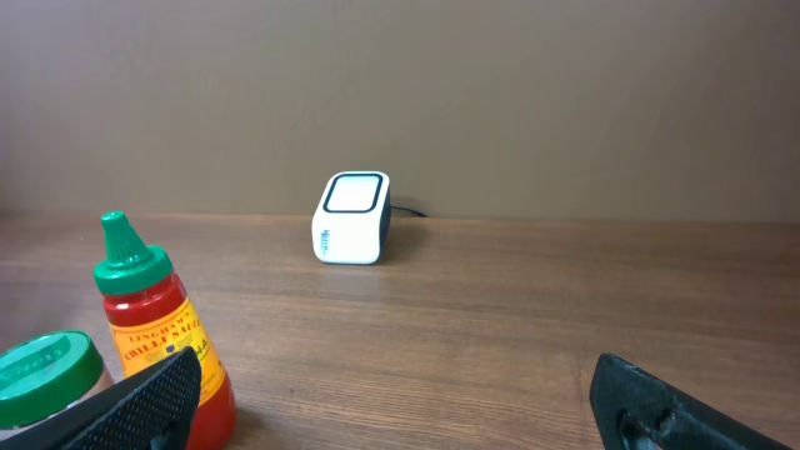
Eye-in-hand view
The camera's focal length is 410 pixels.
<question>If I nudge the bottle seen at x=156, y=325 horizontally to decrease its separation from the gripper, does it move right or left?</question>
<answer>right</answer>
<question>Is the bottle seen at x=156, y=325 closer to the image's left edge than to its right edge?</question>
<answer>yes</answer>
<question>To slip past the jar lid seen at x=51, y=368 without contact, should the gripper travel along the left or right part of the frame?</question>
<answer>right</answer>
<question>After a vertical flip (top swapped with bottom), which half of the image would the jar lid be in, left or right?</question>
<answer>left</answer>
